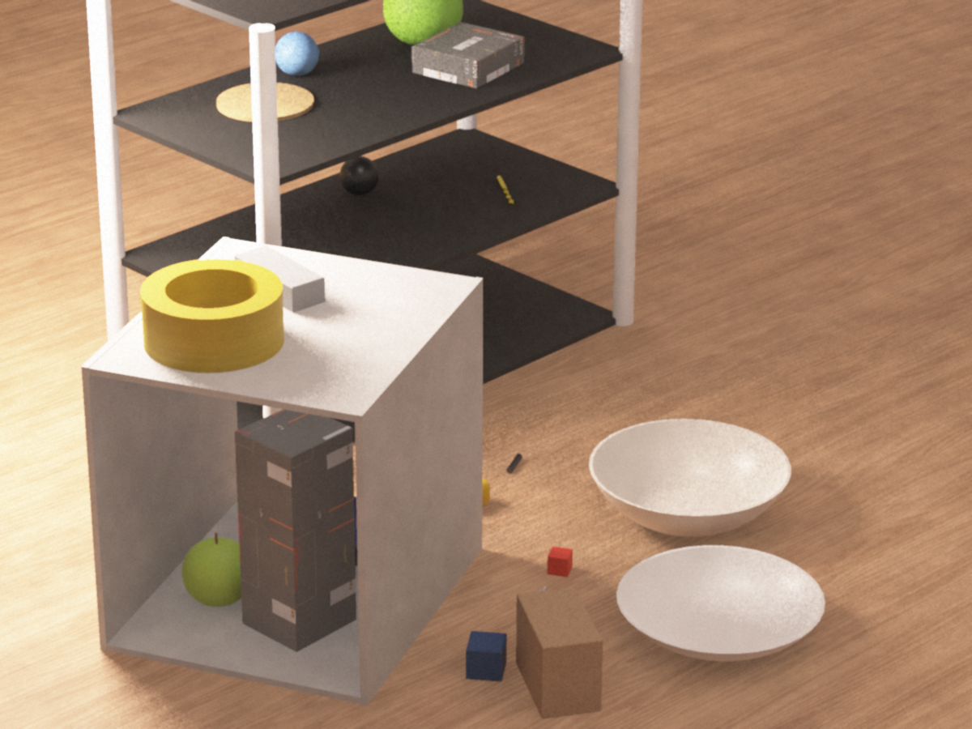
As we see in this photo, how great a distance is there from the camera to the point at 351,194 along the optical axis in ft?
9.548

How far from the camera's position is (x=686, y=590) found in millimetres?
2503

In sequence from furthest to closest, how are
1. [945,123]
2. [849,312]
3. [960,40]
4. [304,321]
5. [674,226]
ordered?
[960,40], [945,123], [674,226], [849,312], [304,321]

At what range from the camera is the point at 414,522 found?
94.18 inches

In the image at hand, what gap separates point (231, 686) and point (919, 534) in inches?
25.83

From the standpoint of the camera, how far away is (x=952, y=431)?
9.137ft

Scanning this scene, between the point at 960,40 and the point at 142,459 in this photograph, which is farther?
the point at 960,40

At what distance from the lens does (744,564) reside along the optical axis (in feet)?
8.248

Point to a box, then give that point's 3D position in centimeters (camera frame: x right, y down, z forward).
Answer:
(296, 526), at (-15.6, 13.4, 236.3)

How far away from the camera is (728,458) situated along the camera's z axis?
2.683 meters

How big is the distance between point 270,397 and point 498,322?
0.746 m

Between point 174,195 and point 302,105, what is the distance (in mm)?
604

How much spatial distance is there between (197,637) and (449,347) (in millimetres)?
327

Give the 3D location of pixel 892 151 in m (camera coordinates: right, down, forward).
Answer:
(0.484, -0.254, 3.420)

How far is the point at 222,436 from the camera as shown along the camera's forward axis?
258.9cm

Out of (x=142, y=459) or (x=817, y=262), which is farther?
(x=817, y=262)

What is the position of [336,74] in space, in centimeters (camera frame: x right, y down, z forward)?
(-14.6, -28.4, 280.6)

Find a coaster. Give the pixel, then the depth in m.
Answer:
[287, 102], 2.728 m

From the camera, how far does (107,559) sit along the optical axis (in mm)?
2399
